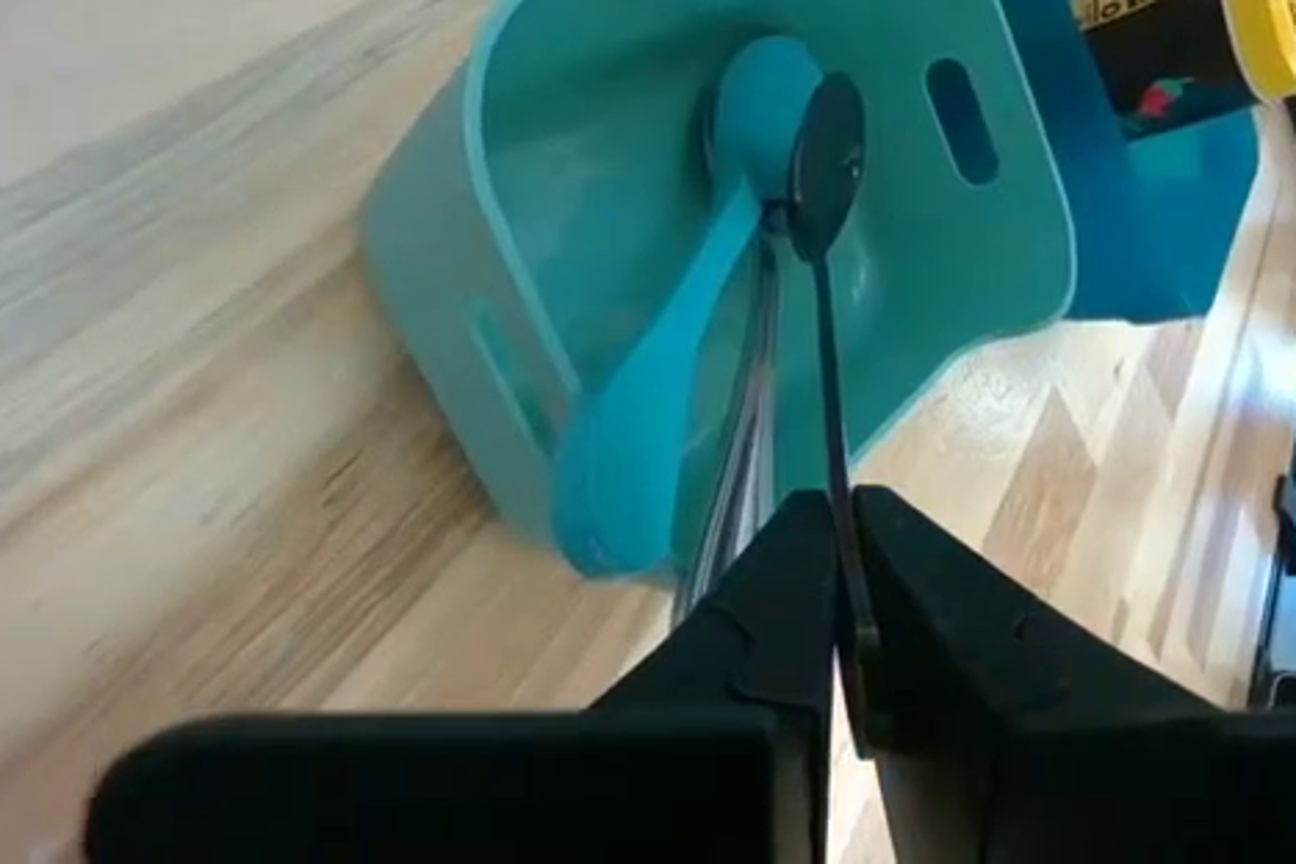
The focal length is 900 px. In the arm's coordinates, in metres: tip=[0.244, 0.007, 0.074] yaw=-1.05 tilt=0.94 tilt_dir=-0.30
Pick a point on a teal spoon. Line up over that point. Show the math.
Teal spoon: at (616, 466)
Going straight down, the gripper lands at: (493, 553)
Error right in the image ~ -0.021 m (as if seen from straight overhead; perspective puts the point's pixel right of the landing spot)
Error up in the image ~ 0.008 m
Image right, in the arm's axes = (cos(yaw), sin(yaw)) = (cos(-1.05), sin(-1.05)) = (0.498, -0.867)
Image up, in the arm's axes = (-sin(yaw), cos(yaw)) = (0.867, 0.498)
Move = error right * image right + error up * image up = -0.021 * (0.498, -0.867) + 0.008 * (0.867, 0.498) = (-0.004, 0.022) m
Goal = tip + move = (0.244, 0.007) + (-0.004, 0.022) = (0.240, 0.029) m
Length of the move = sqrt((-0.004)**2 + 0.022**2) = 0.022 m
Lined up before the move (within 0.02 m)? 0.022 >= 0.02, so no
